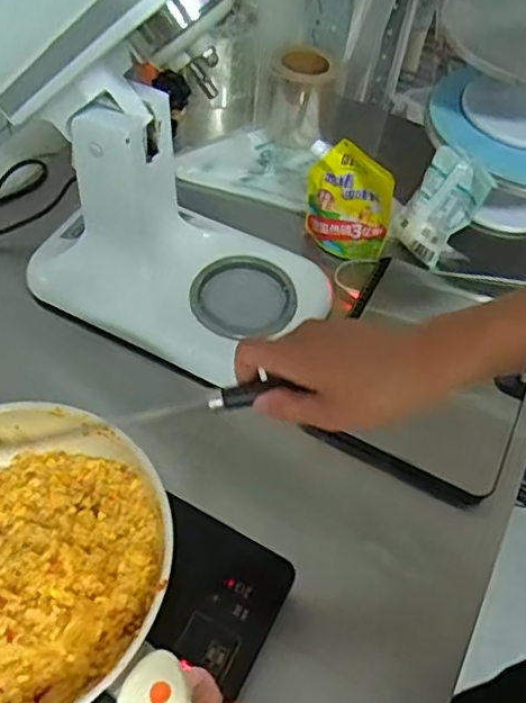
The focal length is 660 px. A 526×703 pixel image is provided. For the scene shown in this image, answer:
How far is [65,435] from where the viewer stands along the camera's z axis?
631mm

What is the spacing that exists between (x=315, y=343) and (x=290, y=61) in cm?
73.3

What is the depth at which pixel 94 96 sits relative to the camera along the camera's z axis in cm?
66.9

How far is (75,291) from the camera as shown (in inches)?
31.90

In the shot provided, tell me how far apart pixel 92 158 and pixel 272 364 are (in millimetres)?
407

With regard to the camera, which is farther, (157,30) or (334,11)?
(334,11)

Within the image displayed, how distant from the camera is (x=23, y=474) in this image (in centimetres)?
63.6

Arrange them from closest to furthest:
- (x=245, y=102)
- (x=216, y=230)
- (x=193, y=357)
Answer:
(x=193, y=357)
(x=216, y=230)
(x=245, y=102)

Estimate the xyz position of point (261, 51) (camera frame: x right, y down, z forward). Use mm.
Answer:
(-3, -501, 1078)

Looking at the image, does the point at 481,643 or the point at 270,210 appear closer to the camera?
the point at 270,210

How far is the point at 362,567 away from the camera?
883mm

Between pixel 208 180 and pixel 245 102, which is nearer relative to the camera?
pixel 208 180

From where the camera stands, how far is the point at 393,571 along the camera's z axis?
87.2 cm

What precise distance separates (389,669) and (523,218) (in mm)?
634

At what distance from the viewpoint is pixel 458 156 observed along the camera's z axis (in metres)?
0.866

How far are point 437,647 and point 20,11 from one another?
0.849 metres

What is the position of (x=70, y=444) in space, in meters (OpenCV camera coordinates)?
(-0.185, 0.088, 0.638)

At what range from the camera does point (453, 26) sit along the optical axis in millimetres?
861

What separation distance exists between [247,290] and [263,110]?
0.470 meters

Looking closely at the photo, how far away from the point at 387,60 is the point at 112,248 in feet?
5.053

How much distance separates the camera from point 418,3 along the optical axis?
7.581 ft

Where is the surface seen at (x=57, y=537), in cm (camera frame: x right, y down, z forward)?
(-18.0, 16.1, 58.8)

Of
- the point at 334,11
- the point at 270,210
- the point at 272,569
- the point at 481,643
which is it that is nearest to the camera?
the point at 272,569
